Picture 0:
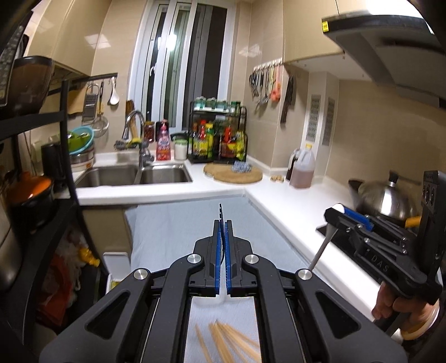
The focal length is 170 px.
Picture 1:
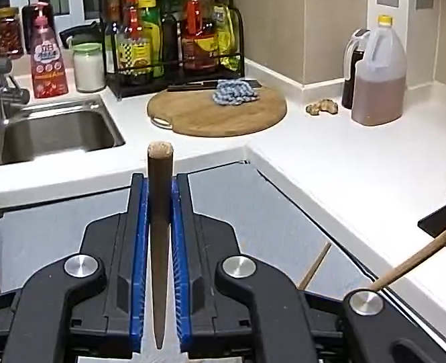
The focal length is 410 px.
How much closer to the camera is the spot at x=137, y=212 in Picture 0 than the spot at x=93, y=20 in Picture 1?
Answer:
22.9 inches
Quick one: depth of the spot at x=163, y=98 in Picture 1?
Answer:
Around 41.6 inches
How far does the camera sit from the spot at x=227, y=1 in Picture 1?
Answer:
Around 47.6 inches
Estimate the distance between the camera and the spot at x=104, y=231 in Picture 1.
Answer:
Around 3.8 inches
